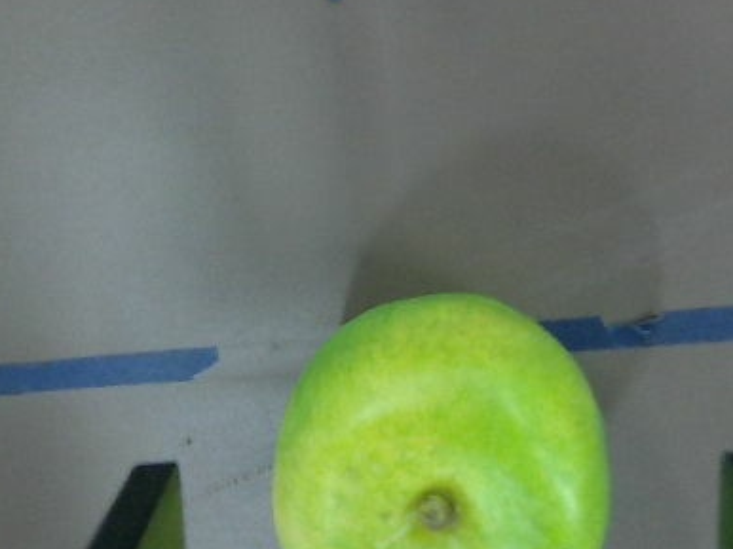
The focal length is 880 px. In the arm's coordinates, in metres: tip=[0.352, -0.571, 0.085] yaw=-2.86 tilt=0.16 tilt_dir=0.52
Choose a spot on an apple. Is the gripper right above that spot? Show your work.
Apple: at (441, 466)
Where the gripper would land: (458, 412)
Offset right in the picture: about -0.003 m
Offset up in the picture: about -0.012 m
Picture right, in the arm's axes = (cos(yaw), sin(yaw)) = (cos(-2.86), sin(-2.86)) = (-0.961, -0.278)
Picture up, in the arm's axes = (-sin(yaw), cos(yaw)) = (0.278, -0.961)
Move = offset right * picture right + offset up * picture up = -0.003 * (-0.961, -0.278) + (-0.012) * (0.278, -0.961) = (0.000, 0.012) m
Target = tip + move = (0.352, -0.571) + (0.000, 0.012) = (0.352, -0.559) m
Length of the move = sqrt(0.000^2 + 0.012^2) = 0.012 m
Lined up (within 0.02 m)? 0.012 < 0.02, so yes
